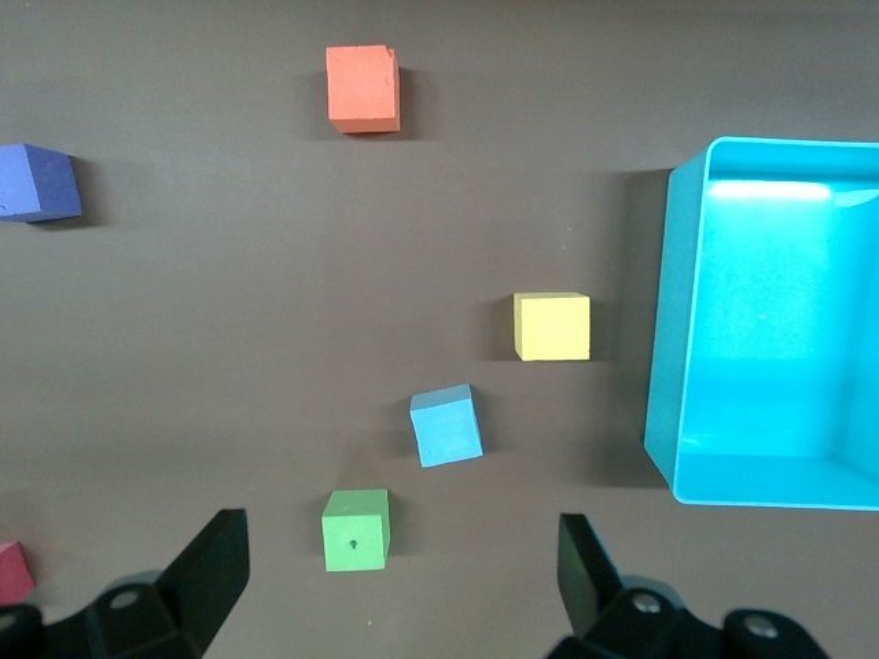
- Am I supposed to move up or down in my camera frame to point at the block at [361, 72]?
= up
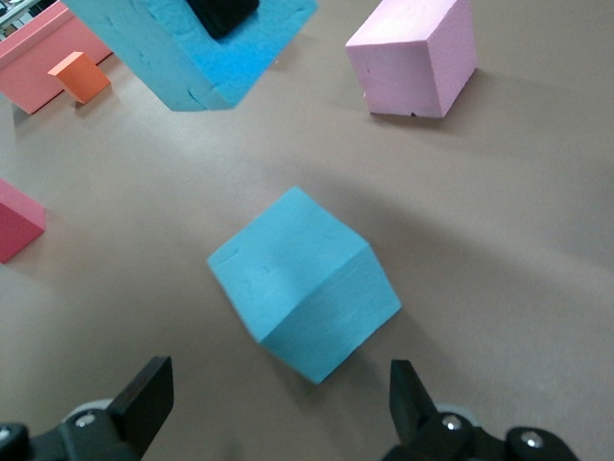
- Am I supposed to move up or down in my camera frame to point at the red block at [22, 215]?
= up
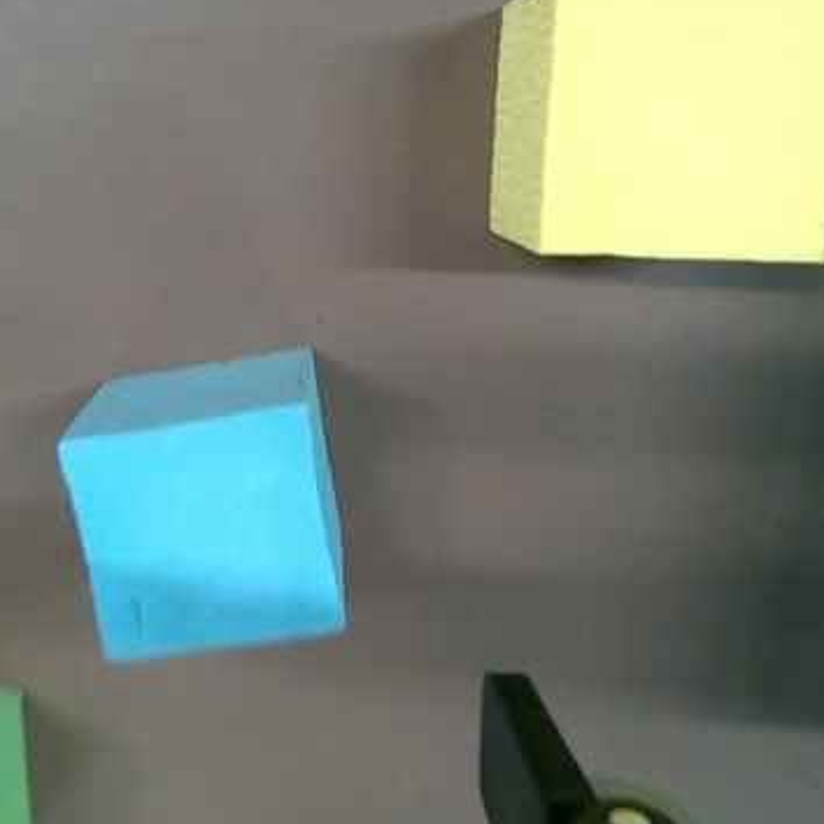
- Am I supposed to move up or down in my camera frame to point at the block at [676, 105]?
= up
